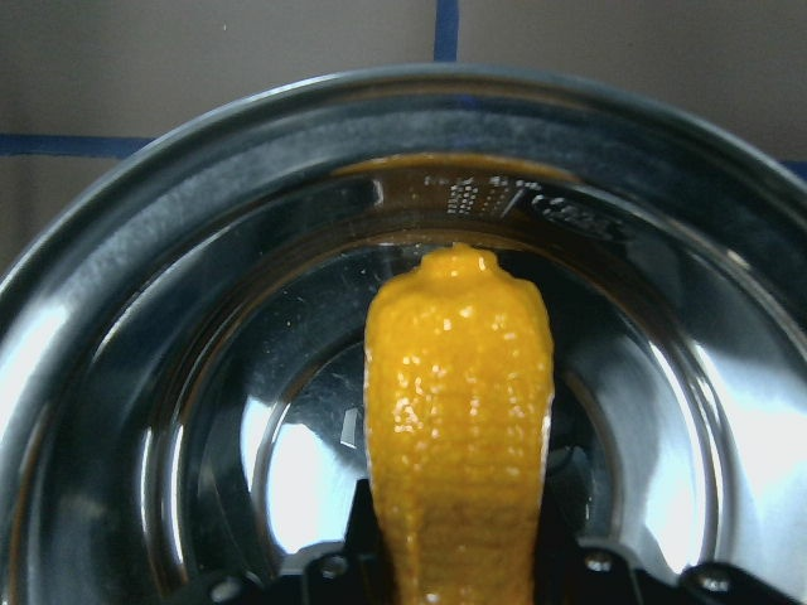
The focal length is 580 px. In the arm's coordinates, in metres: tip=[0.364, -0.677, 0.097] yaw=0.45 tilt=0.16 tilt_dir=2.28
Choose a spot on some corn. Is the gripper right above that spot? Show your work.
Corn: pixel (458, 339)
Going straight down, the gripper lands at: (450, 517)
Offset right in the image ≈ 0.002 m
Offset up in the image ≈ 0.049 m
Image right, in the arm's axes = (cos(yaw), sin(yaw)) = (cos(0.45), sin(0.45)) = (0.900, 0.435)
Image up, in the arm's axes = (-sin(yaw), cos(yaw)) = (-0.435, 0.900)
Move = offset right · image right + offset up · image up = 0.002 · (0.900, 0.435) + 0.049 · (-0.435, 0.900) = (-0.020, 0.045) m
Target = tip + move = (0.364, -0.677) + (-0.020, 0.045) = (0.344, -0.632) m
Distance to move = √((-0.020)² + 0.045²) = 0.049 m
Lined up (within 0.02 m)? 0.049 ≥ 0.02, so no
